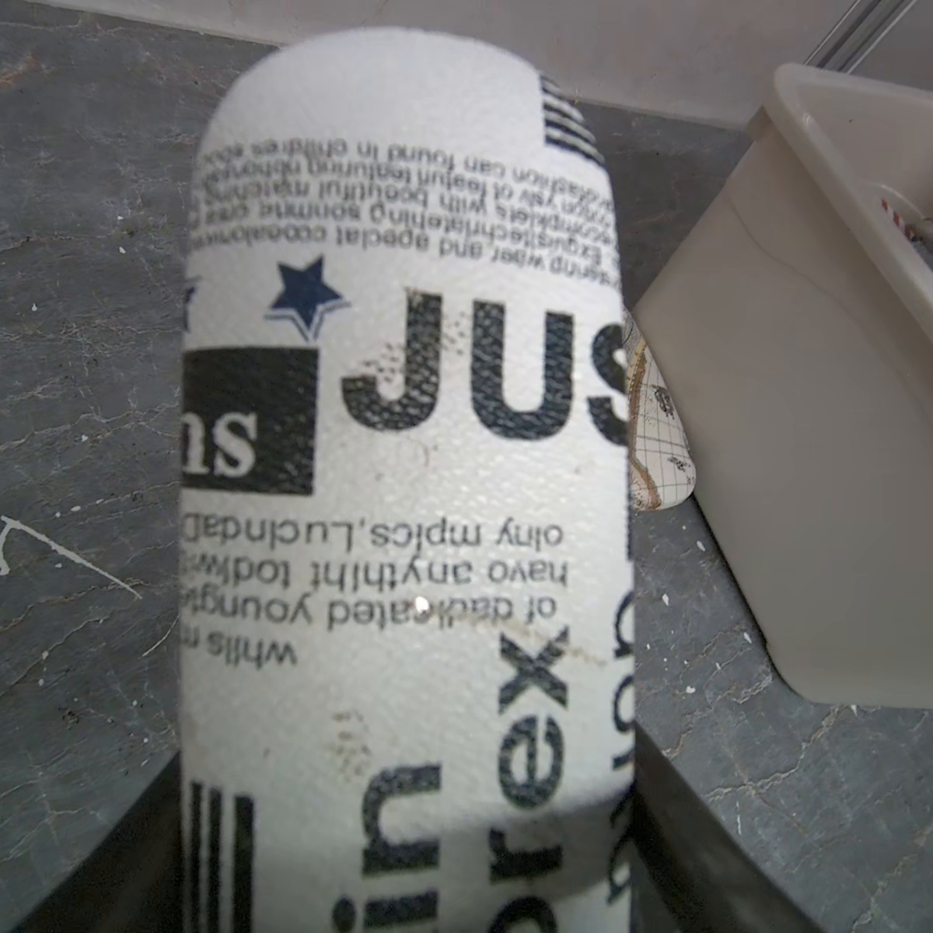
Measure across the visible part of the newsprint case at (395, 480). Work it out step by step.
Actual size ≈ 5.9 cm
Edge pixels: (180, 480), (629, 480)
Apparent size = 629 − 180 = 449 px
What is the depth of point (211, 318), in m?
0.065
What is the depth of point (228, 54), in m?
0.412
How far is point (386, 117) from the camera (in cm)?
6.5
